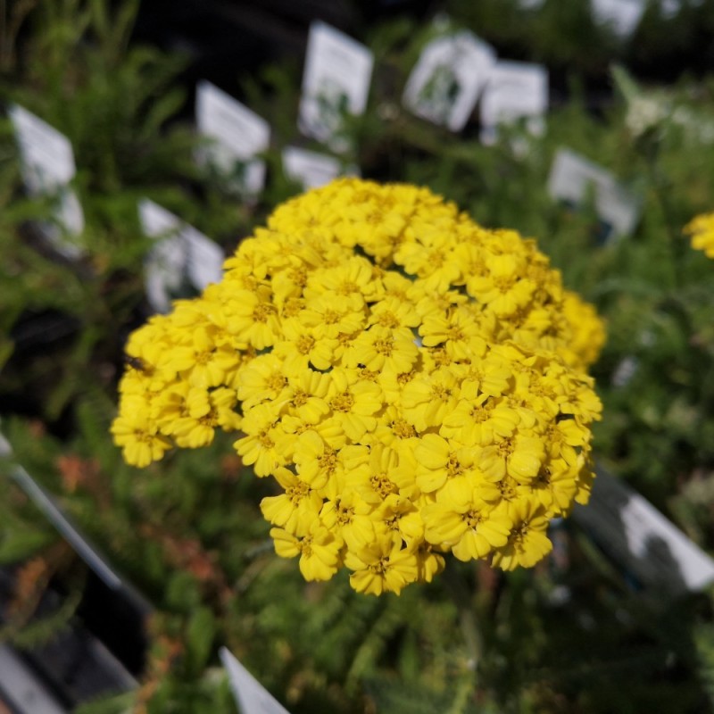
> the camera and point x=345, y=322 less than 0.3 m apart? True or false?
True.
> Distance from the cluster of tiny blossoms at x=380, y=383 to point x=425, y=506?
0.019 m.
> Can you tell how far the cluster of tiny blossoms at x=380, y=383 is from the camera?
0.142 m.
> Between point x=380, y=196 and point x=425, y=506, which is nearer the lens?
Point x=425, y=506.
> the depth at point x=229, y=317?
0.147 m.
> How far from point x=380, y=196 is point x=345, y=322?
0.027 m.
